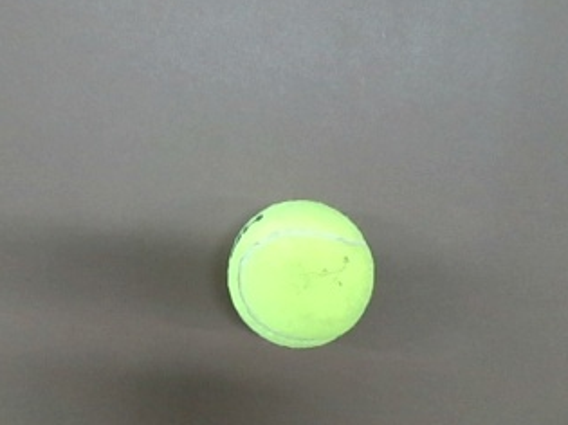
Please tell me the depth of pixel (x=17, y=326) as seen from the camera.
The camera is 34.3 centimetres from pixel (x=17, y=326).
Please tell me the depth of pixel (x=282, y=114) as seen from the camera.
The camera is 33.8 centimetres from pixel (x=282, y=114).
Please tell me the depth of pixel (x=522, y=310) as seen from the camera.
The camera is 36.0 centimetres from pixel (x=522, y=310).
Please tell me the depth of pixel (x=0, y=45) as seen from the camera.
The camera is 32.3 centimetres from pixel (x=0, y=45).
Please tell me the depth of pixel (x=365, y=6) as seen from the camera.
The camera is 33.3 centimetres from pixel (x=365, y=6).
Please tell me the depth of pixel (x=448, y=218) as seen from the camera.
The camera is 35.1 centimetres from pixel (x=448, y=218).
